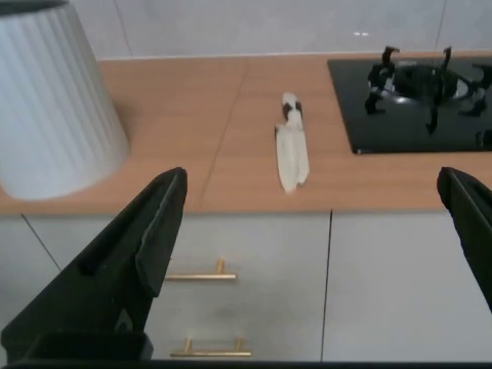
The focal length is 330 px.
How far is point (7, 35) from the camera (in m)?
0.308
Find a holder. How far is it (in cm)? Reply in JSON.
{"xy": [38, 97], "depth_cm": 34.4}
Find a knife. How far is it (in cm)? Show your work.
Pixel: (291, 152)
Endpoints: (276, 143), (305, 141)
Size in the image = sqrt((305 - 276)^2 + (143 - 141)^2) = 29 px
Real size ≈ 4.2 cm
Distance from the camera = focal length * real size / size in the image = 330 * 4.2 / 29 = 47.8 cm
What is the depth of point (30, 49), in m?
0.326
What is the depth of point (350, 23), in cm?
82.0
